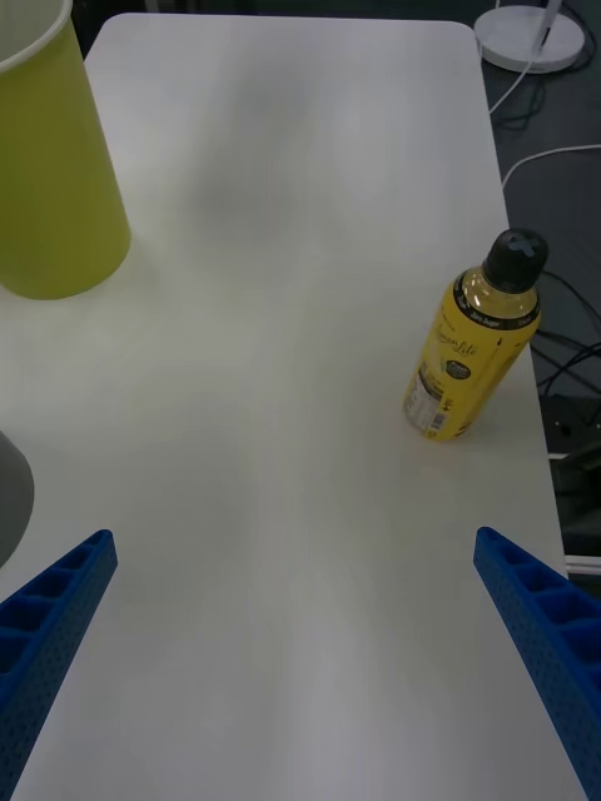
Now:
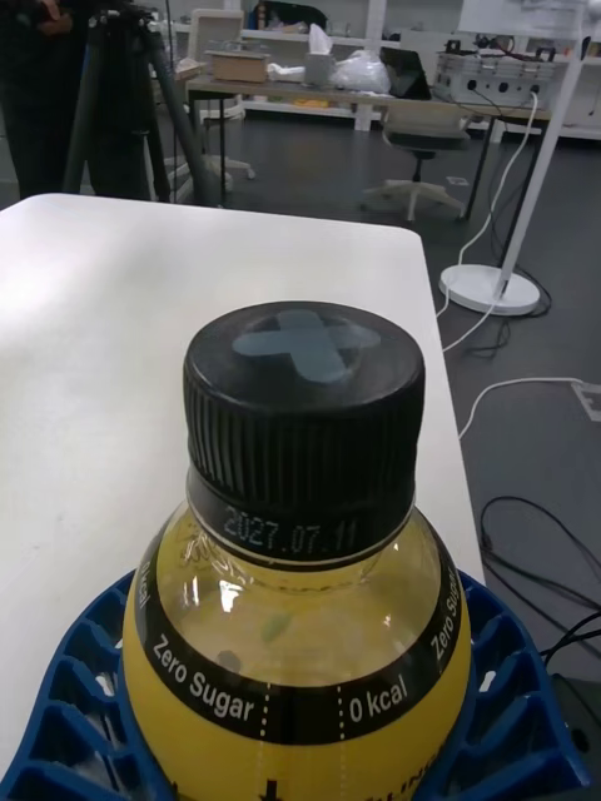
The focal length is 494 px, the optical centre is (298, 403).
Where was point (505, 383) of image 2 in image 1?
[535, 156]
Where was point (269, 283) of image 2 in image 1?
[355, 106]
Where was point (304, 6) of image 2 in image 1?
out of view
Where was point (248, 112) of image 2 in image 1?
out of view
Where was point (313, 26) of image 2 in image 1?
out of view
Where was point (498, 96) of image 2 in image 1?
out of view
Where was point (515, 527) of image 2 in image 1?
hidden
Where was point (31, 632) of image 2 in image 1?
[302, 350]
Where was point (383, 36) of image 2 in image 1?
out of view
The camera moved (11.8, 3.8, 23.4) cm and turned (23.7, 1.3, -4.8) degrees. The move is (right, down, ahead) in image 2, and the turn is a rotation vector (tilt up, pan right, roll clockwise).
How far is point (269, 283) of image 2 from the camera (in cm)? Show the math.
In image 1: (355, 106)
Lens distortion: small
Corrected for the turn = (355, 106) rotated by (-23.7, -1.3, 4.8) degrees = (350, 344)
Shift in x = 350 − 269 = 81 px
Pixels from centre = 350 − 298 = 52 px
Depth = (focal length × move right − pixels from centre × move ahead) ÷ shift = (494 × 11.8 − 52 × 23.4) ÷ 81 = (5829.2 − 1216.8) ÷ 81 = 4612.4 ÷ 81 = 56.9 cm
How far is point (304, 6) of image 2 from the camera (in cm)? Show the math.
In image 1: out of view, so can't triangulate
Depth ≈ 448.4 cm
